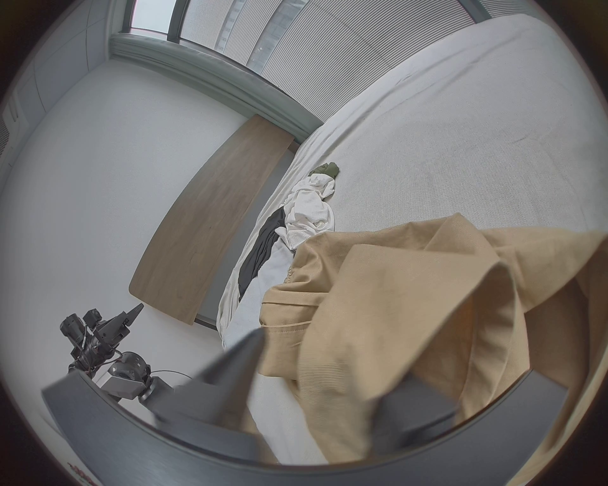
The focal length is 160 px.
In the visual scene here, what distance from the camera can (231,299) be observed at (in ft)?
2.165

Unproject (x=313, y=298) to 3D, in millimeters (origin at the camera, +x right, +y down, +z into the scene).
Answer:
(11, 59, 171)

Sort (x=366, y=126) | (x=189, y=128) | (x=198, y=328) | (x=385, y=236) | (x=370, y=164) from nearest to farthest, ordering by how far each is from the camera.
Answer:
(x=385, y=236) < (x=370, y=164) < (x=366, y=126) < (x=198, y=328) < (x=189, y=128)

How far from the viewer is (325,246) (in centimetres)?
21.3

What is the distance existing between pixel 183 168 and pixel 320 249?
3.647 ft

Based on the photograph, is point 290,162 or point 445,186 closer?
point 445,186

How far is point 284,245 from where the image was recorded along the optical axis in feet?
1.290

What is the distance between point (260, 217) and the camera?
913mm

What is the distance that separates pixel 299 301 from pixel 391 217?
161 millimetres

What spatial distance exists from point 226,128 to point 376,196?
132.8 cm

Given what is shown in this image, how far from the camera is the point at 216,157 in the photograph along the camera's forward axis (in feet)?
2.949

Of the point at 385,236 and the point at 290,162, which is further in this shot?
the point at 290,162

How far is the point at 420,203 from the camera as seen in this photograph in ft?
0.564

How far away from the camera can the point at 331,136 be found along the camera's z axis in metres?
0.646

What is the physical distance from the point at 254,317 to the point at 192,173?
0.990 m

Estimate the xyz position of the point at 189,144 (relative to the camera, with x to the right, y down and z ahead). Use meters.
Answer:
(-0.775, -0.678, 0.866)

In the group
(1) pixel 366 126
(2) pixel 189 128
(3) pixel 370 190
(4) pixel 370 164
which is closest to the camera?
(3) pixel 370 190

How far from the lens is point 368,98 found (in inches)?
21.33

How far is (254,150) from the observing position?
1.034 metres

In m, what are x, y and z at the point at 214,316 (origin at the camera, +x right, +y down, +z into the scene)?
(-0.492, 0.402, 0.800)

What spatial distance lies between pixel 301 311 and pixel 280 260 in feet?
0.784

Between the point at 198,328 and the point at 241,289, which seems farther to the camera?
the point at 198,328

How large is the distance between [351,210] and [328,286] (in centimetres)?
16.1
